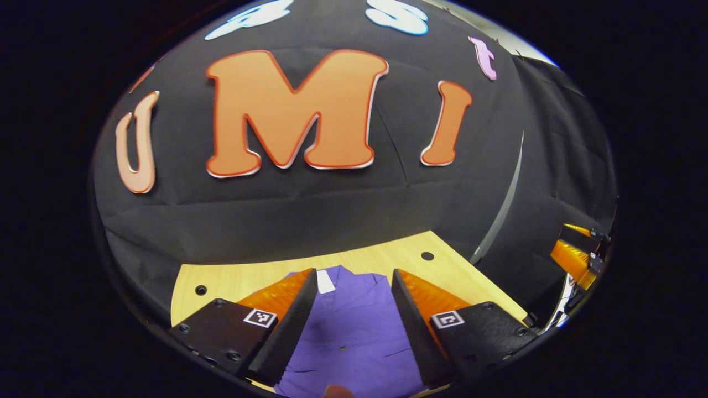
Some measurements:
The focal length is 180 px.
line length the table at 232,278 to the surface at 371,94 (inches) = 30.3
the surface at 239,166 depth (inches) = 13.1
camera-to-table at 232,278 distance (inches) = 18.9
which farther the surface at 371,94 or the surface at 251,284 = surface at 251,284
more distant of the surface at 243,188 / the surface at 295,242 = surface at 295,242
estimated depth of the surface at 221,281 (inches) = 17.8
